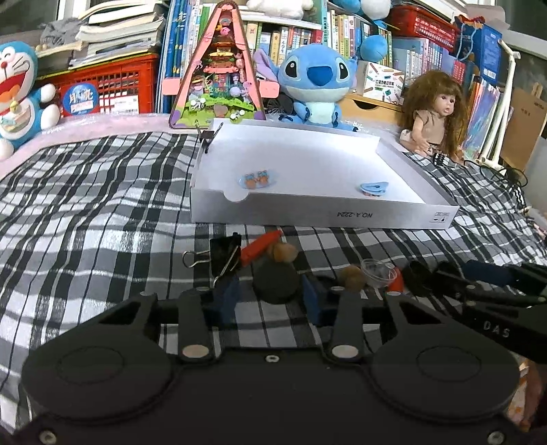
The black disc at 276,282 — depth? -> 16.3 cm
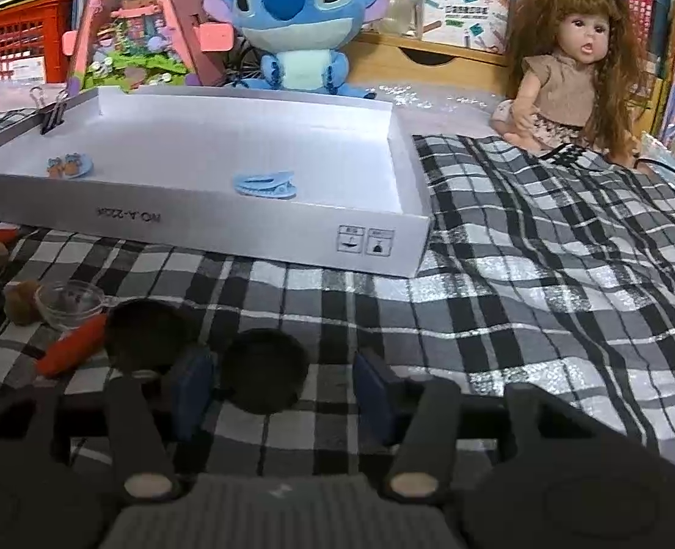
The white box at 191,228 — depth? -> 21.8 cm
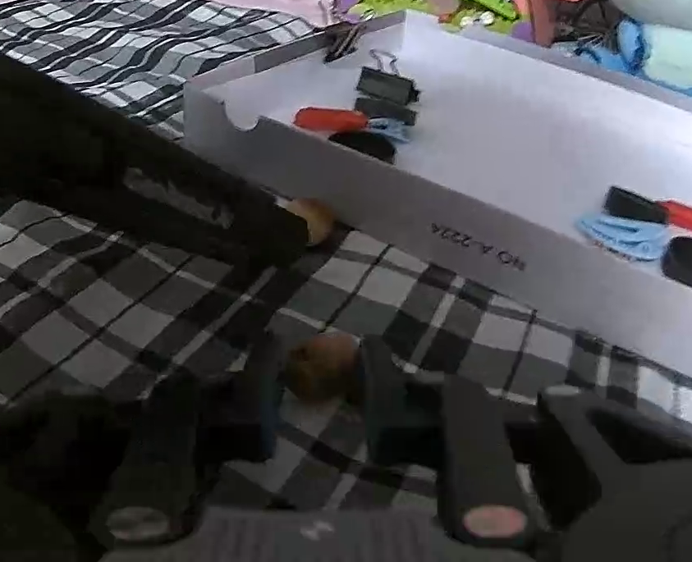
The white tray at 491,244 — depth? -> 20.9 cm
